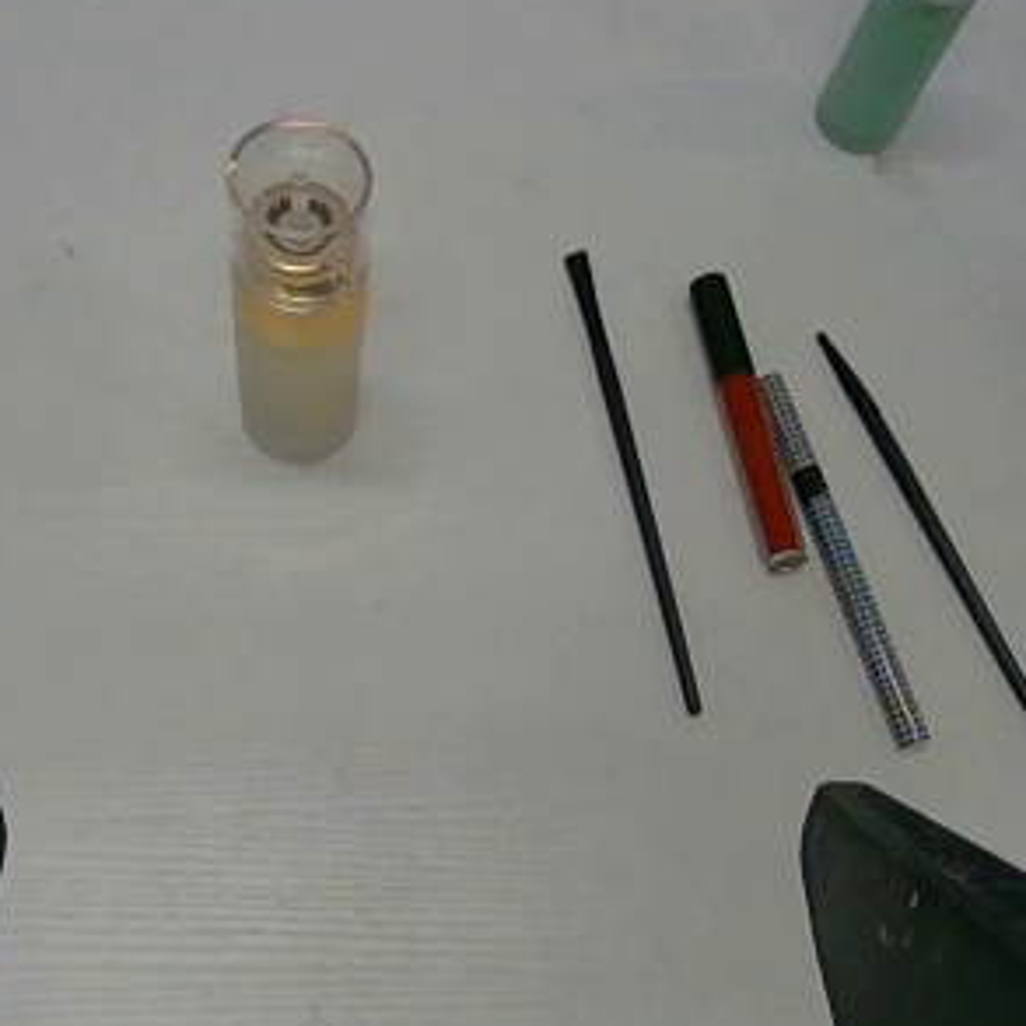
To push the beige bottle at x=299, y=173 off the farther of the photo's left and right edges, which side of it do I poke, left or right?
Left
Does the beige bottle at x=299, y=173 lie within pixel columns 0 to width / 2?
Yes
